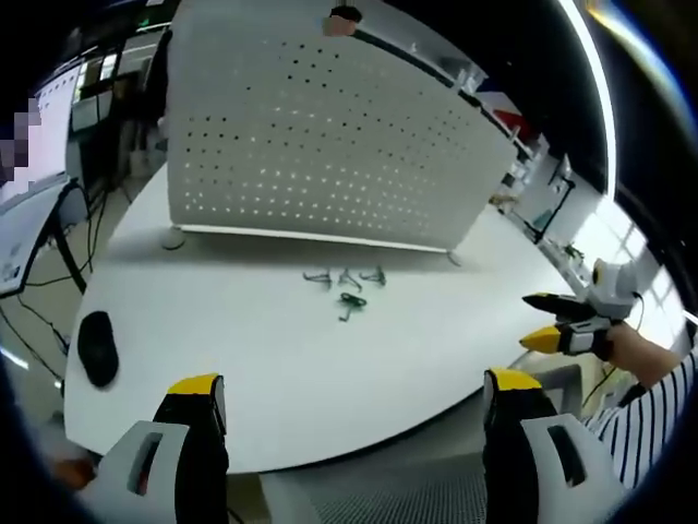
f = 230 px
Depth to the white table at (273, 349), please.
26.7 cm
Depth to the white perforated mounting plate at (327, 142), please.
32.7 cm
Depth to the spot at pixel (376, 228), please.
49.7 cm
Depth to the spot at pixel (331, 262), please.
42.9 cm
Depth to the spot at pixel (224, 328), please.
26.0 cm
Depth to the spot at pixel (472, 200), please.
51.9 cm
